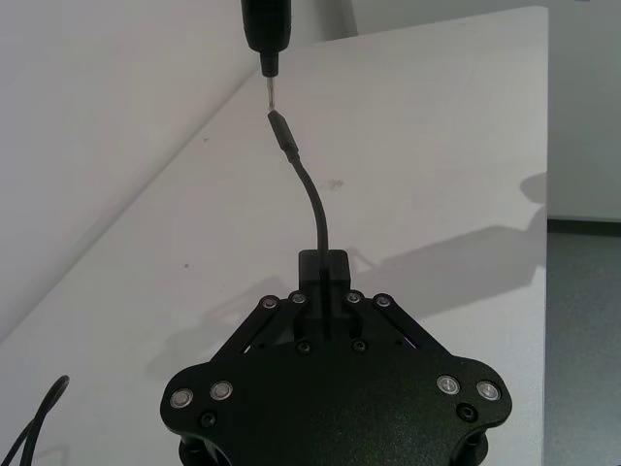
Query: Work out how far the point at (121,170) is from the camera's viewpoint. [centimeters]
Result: 56.5 centimeters
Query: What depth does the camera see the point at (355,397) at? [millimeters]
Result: 105 millimeters
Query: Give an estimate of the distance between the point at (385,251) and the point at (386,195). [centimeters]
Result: 8.0 centimeters
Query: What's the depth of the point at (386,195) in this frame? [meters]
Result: 0.411 meters
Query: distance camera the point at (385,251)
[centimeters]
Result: 35.6 centimeters
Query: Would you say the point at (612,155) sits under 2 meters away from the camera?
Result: yes
